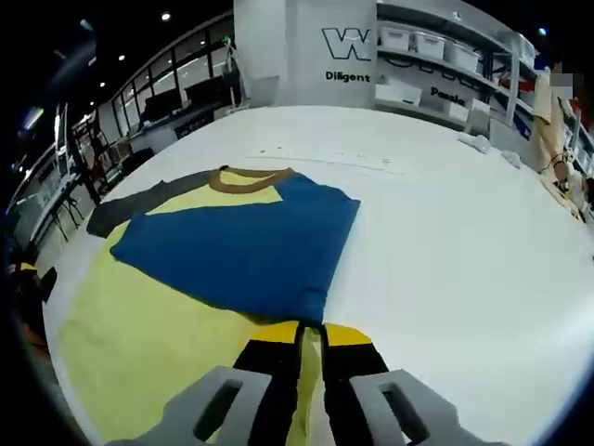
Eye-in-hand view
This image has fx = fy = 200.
[request] Compared with point (153, 330), is point (307, 390) farther from the camera?
[reply] no
[request] Which has the lower depth value, point (466, 319) or point (253, 208)?
[reply] point (466, 319)
[request] What distance is point (381, 246) from the camera at?
[reply] 17.8 cm
[request] the depth at point (157, 140)?
[reply] 150.9 cm
[request] What distance is point (267, 180) from the camera at?
[reply] 26.1 cm
